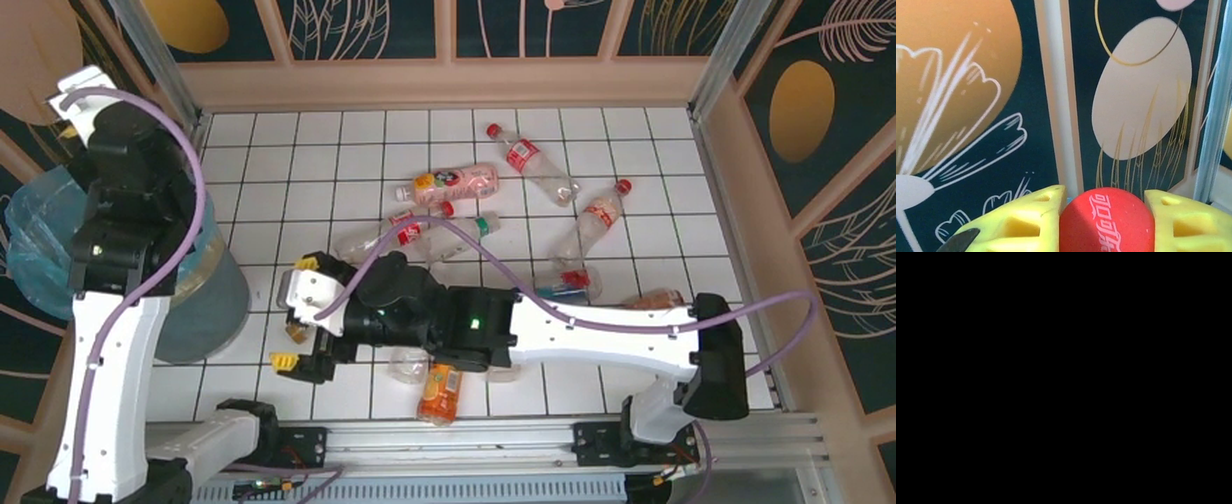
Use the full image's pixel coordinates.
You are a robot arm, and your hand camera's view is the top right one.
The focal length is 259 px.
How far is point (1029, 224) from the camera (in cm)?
6.6
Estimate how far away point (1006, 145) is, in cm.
30.5
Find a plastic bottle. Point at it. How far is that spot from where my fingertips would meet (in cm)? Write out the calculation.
Where the fingertips would meet: at (1100, 201), depth ≈ 9.4 cm
Plastic bottle: at (1106, 226), depth ≈ 6.6 cm
Ahead = object depth - fingertip depth = 6.6 - 9.4 = -2.8 cm
Right of the fingertips ≈ 0.1 cm
Down from the fingertips ≈ -0.3 cm
Total distance = sqrt(ahead^2 + right^2 + down^2) = sqrt((-2.8)^2 + 0.1^2 + (-0.3)^2) = 2.8 cm
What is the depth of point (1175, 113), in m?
0.532
